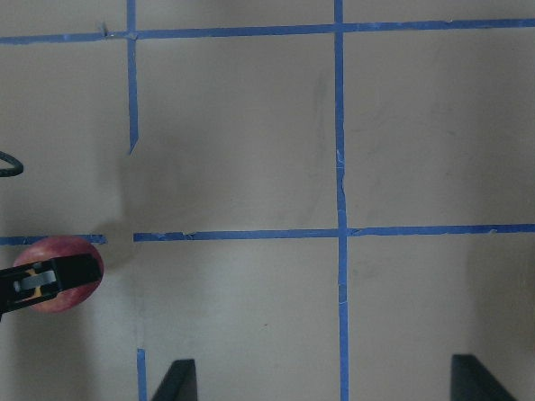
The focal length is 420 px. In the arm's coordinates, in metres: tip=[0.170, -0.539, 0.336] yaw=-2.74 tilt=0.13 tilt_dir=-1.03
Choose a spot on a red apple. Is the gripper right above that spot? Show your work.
Red apple: at (57, 246)
Spot straight below the gripper: (306, 268)
Gap right in the image ≈ -0.262 m
Gap up in the image ≈ 0.035 m
Image right, in the arm's axes = (cos(yaw), sin(yaw)) = (cos(-2.74), sin(-2.74)) = (-0.920, -0.391)
Image up, in the arm's axes = (-sin(yaw), cos(yaw)) = (0.391, -0.920)
Move = gap right * image right + gap up * image up = -0.262 * (-0.920, -0.391) + 0.035 * (0.391, -0.920) = (0.255, 0.070) m
New position = tip + move = (0.170, -0.539) + (0.255, 0.070) = (0.425, -0.469) m
Length of the move = sqrt(0.255^2 + 0.070^2) = 0.264 m
Lined up (within 0.02 m)? 0.264 >= 0.02, so no
